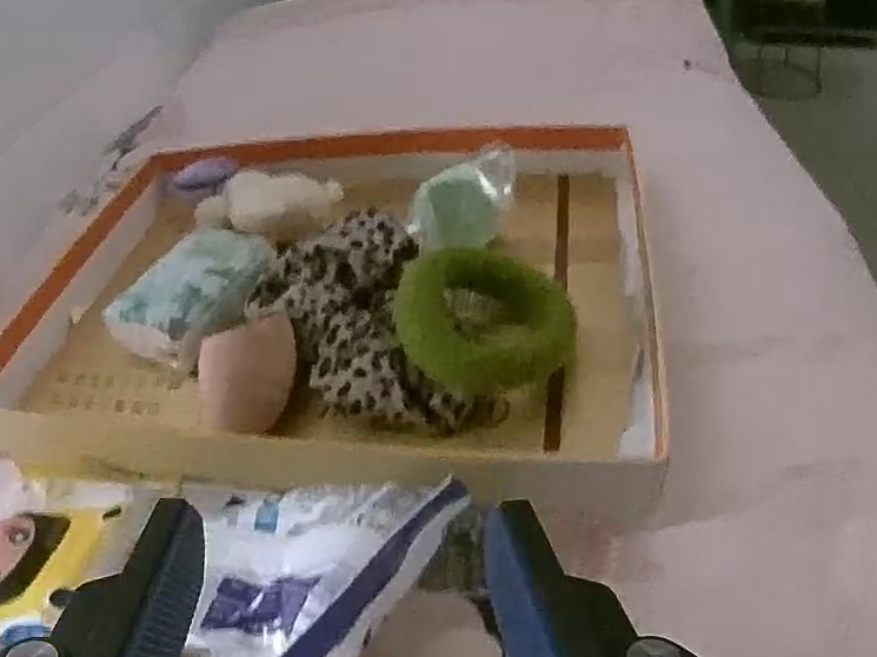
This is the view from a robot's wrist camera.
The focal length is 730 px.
Is the list [the green scrunchie at (x=529, y=337), the blue-white plastic pack at (x=306, y=571)] already sorted by image x from smallest to largest, with x growing rightward?
A) yes
B) no
B) no
Compared with the white plush toy at (x=267, y=205), which side edge of the frame is the green scrunchie at (x=529, y=337) closer to, left or right?
A) right
B) left
A) right
Towing the blue-white plastic pack at (x=306, y=571) and the white plush toy at (x=267, y=205) away from the lens together, is the blue-white plastic pack at (x=306, y=571) the trailing one?
A) no
B) yes
B) yes
With y measured downward from the top of the image, whose center has the lower y number, the white plush toy at (x=267, y=205) or the blue-white plastic pack at (x=306, y=571)?
A) the blue-white plastic pack
B) the white plush toy
B) the white plush toy
